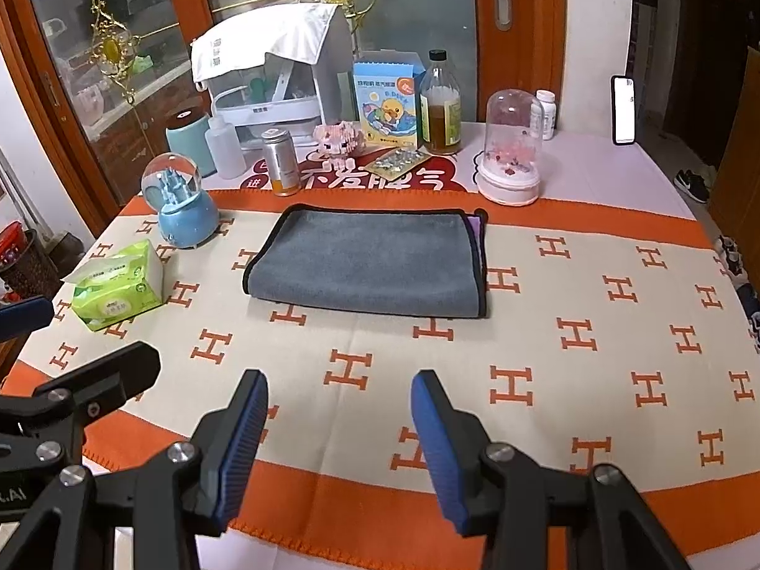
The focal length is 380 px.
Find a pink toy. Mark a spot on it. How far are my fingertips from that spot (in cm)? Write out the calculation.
Where the fingertips would meet: pixel (342, 384), depth ≈ 12.9 cm
Pink toy: pixel (342, 139), depth ≈ 64.9 cm
Ahead = object depth - fingertip depth = 64.9 - 12.9 = 52.0 cm
Right of the fingertips ≈ 0.5 cm
Down from the fingertips ≈ -28.7 cm
Total distance = √(ahead² + right² + down²) = √(52.0² + 0.5² + (-28.7)²) = 59.4 cm
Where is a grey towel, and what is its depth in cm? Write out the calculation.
Position in the image: (387, 263)
Edge pixels: (255, 257), (484, 264)
Apparent size = √((484 - 255)² + (264 - 257)²) = 229 px
Physical size ≈ 30.1 cm
Depth = focal length · physical size / apparent size = 380 · 30.1 / 229 = 49.9 cm
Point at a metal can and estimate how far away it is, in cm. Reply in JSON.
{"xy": [280, 150], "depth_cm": 59.3}
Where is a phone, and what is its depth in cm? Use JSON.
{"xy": [622, 86], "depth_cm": 57.6}
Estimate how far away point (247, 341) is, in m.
0.444
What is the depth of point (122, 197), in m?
1.307
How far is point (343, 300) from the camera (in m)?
0.446
